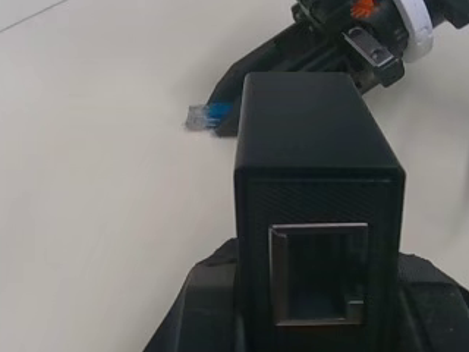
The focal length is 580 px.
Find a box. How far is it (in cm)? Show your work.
Pixel: (318, 181)
Edge pixels: (235, 291), (396, 291)
Size in the image = 396 - 235 = 161 px
Actual size ≈ 2.0 cm
Depth = focal length · actual size / size in the image = 580 · 2.0 / 161 = 7.2 cm
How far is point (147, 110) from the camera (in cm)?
28.9
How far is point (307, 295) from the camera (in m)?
0.071
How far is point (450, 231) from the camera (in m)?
0.278
